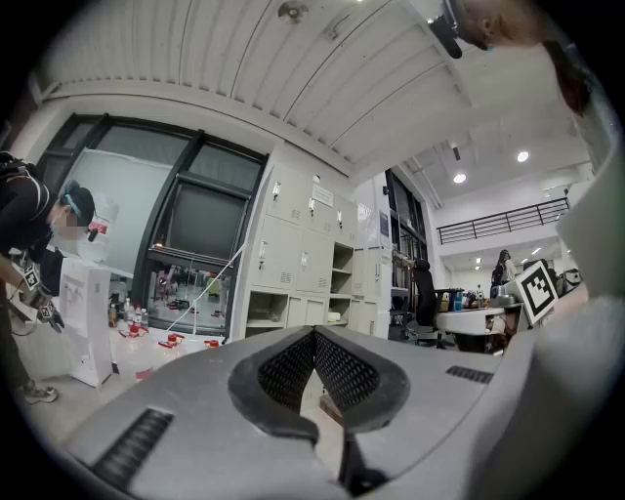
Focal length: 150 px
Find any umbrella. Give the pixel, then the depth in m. I can't tell, because I don't see any umbrella.
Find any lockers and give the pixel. (306, 253)
